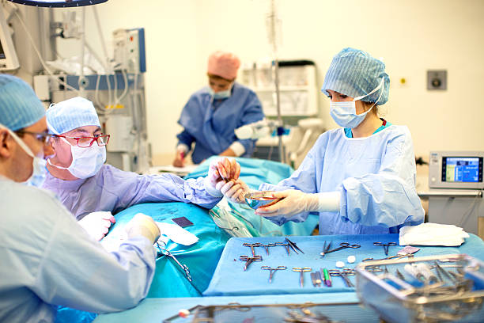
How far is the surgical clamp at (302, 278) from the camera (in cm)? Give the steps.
Edge pixels: (302, 267), (302, 287)
True span across the view ≈ 6.2 cm
Span in pixels = 287 − 267 = 20 px
Focal length ≈ 450 px
Distance = focal length × true span / span in pixels = 450 × 6.2 / 20 = 139.5 cm
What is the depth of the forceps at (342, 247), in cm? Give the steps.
Edge pixels: (320, 254), (360, 245)
True span across the view ≈ 14.4 cm
Span in pixels = √((360 − 320)² + (254 − 245)²) = 41 px
Distance = focal length × true span / span in pixels = 450 × 14.4 / 41 = 158.0 cm
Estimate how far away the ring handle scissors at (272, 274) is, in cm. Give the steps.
Edge pixels: (261, 268), (286, 268)
True span across the view ≈ 8.0 cm
Span in pixels = 286 − 261 = 25 px
Distance = focal length × true span / span in pixels = 450 × 8.0 / 25 = 144.0 cm
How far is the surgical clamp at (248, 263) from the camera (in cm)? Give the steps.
Edge pixels: (240, 259), (262, 259)
True span across the view ≈ 7.5 cm
Span in pixels = 262 − 240 = 22 px
Distance = focal length × true span / span in pixels = 450 × 7.5 / 22 = 153.4 cm
